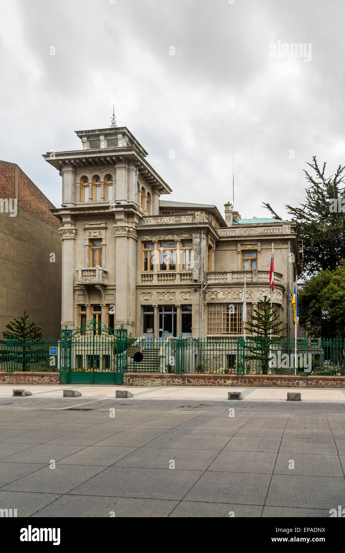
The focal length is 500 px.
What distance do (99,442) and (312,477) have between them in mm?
4566

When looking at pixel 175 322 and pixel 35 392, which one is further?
pixel 175 322

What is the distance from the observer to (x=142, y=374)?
81.5 ft

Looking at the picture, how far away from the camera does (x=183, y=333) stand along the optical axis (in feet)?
119

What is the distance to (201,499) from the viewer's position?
6391mm

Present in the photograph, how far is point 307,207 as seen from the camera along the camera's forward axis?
51.2 metres

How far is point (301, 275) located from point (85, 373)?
109 ft

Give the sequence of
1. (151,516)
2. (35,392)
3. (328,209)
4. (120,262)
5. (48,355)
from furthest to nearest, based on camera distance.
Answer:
1. (328,209)
2. (120,262)
3. (48,355)
4. (35,392)
5. (151,516)

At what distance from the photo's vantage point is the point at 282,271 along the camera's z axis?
1533 inches

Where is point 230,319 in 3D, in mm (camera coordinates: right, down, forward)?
(4063, 3023, 35406)

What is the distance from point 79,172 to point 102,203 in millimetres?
3229

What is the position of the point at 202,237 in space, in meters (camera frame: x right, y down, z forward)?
(2.20, -2.83, 36.16)

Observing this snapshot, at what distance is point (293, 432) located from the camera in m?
11.0

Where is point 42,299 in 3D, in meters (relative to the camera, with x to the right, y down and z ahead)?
(-11.60, 2.04, 44.72)

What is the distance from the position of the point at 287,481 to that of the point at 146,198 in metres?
35.2

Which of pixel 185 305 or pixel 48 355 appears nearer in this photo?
pixel 48 355

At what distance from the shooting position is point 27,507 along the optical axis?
20.4 ft

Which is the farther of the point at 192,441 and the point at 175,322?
the point at 175,322

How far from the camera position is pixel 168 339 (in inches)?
1051

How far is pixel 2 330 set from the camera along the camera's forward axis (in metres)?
38.2

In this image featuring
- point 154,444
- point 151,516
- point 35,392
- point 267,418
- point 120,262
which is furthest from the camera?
point 120,262

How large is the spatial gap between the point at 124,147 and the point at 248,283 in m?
13.0

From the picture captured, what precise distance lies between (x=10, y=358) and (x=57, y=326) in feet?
66.1
